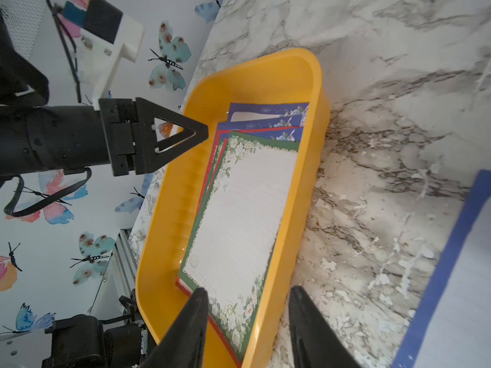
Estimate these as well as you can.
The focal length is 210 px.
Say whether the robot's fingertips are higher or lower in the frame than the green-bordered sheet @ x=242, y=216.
lower
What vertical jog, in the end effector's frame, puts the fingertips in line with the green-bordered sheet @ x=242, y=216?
down by 87 mm
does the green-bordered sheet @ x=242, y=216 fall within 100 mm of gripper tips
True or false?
false
